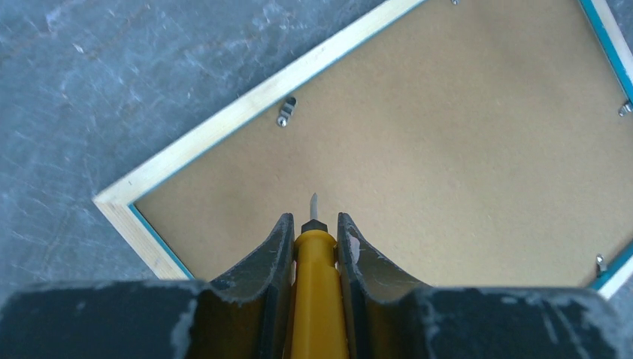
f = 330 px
point (179,226) depth estimate: 22.5 cm
the backing @ (449,150) camera depth: 26.8 cm
point (100,95) z distance from camera: 22.0 cm
point (276,152) camera distance: 23.8 cm
